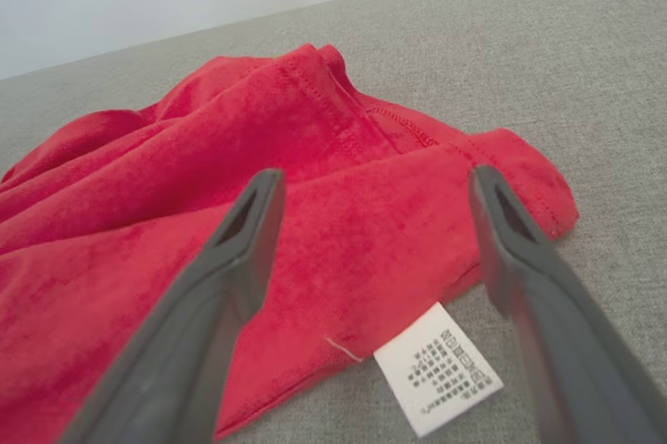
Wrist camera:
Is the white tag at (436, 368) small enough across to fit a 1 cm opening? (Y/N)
N
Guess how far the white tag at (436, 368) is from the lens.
roughly 13.6 cm
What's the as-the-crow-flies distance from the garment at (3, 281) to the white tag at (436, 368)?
roughly 17.4 cm
